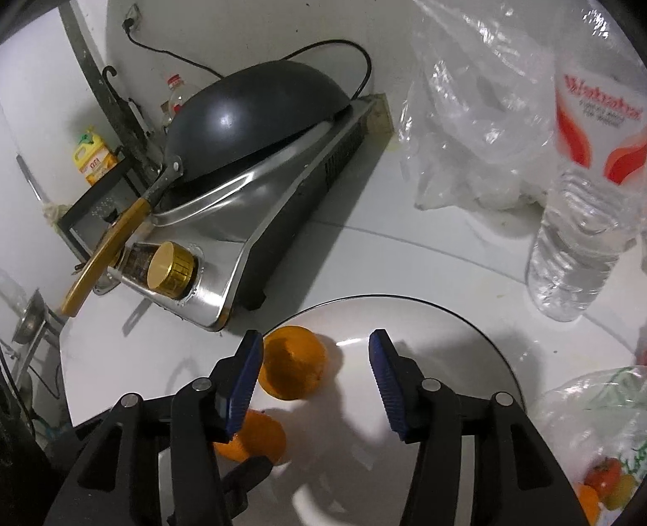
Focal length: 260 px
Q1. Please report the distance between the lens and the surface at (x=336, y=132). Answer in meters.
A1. The surface at (x=336, y=132) sits about 0.248 m away.

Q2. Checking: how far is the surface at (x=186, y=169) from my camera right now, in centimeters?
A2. 25.5 cm from the camera.

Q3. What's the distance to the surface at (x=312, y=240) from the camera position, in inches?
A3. Roughly 10.5 in.

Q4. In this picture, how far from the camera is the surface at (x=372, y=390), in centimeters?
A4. Estimated at 13.8 cm.

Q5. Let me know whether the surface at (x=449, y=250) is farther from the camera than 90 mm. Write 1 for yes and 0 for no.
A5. 1

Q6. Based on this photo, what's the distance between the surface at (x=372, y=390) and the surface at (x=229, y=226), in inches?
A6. 6.0 in

